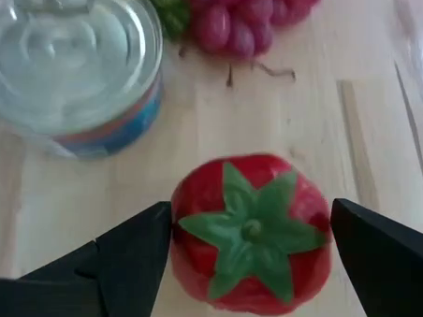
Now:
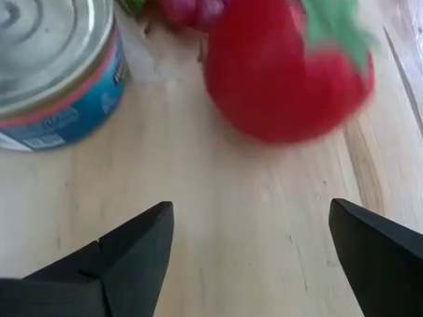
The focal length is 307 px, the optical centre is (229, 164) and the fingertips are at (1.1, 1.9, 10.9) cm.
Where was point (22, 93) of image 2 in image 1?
[83, 117]
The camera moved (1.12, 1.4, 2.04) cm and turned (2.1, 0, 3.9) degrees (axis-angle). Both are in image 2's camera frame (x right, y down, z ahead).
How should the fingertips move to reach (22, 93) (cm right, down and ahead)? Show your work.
Same point in image 1: (83, 117)
Lens distortion: small
With the camera's turn undone = (83, 117) rotated by (-2.1, 0, -3.9) degrees = (81, 138)
Parallax in x = 81 - 22 = 59 px
Pixels from centre = 81 - 229 = -148 px
Depth = (focal length · move right - pixels from centre · move ahead) / parallax = (307 · 1.12 - (-148) · 2.04) / 59 = (343.84 - (-301.92)) / 59 = 645.76 / 59 = 10.9 cm
Right of the camera = (x - centre x) · depth / focal length = (22 - 229) · 10.9 / 307 = -7.3 cm
Down from the camera = (y - centre y) · depth / focal length = (93 - 164) · 10.9 / 307 = -2.5 cm
Offset = (right, down, depth) - fingertips = (-7.3, -2.5, 10.9) - (1.1, 1.9, 10.9) = (-8.4, -4.4, 0.0) cm
Between the fingers? no
